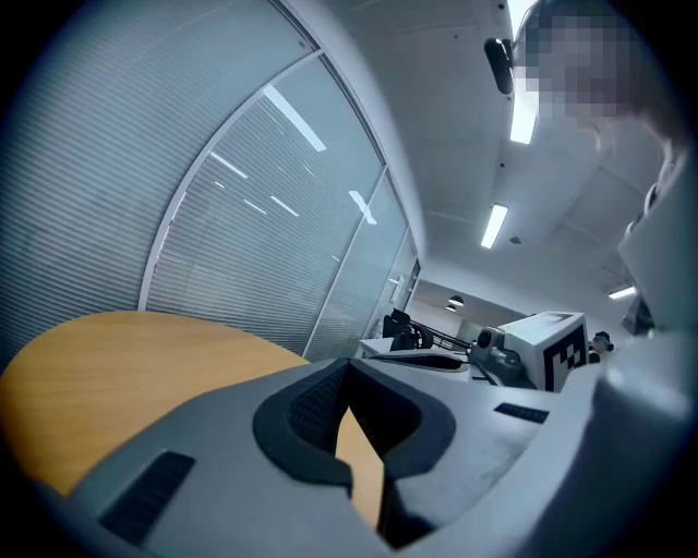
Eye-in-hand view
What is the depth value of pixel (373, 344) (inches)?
The camera is 58.7 inches from pixel (373, 344).
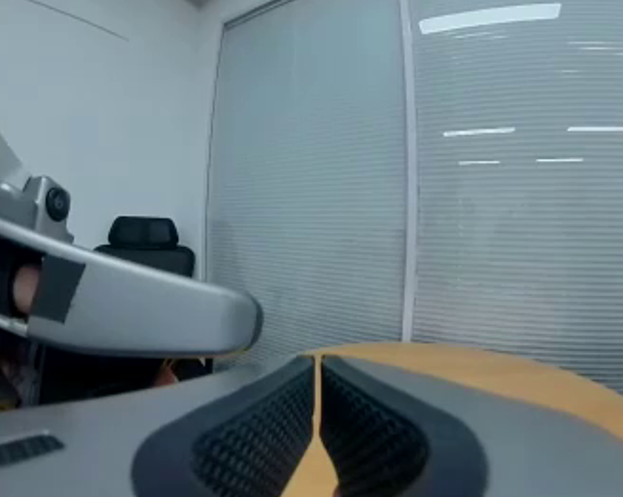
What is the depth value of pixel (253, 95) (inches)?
The camera is 51.5 inches from pixel (253, 95).
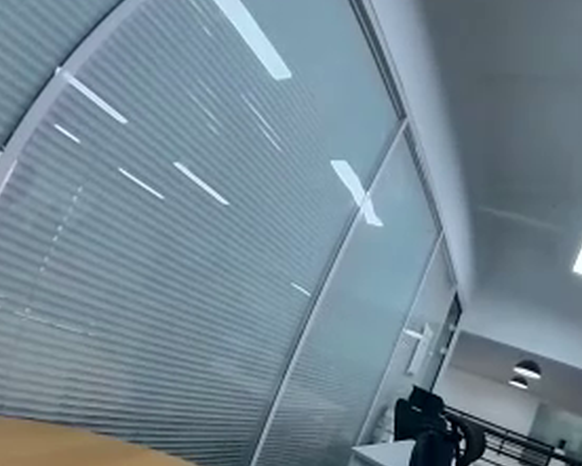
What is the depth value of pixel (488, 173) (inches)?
The camera is 119.6 inches from pixel (488, 173).
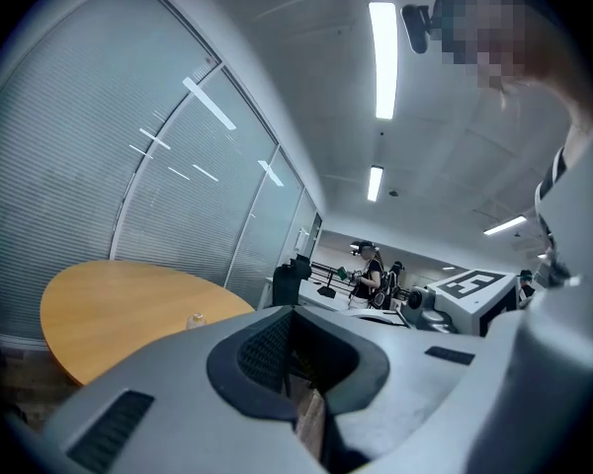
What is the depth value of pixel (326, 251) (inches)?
The camera is 232.3 inches from pixel (326, 251).
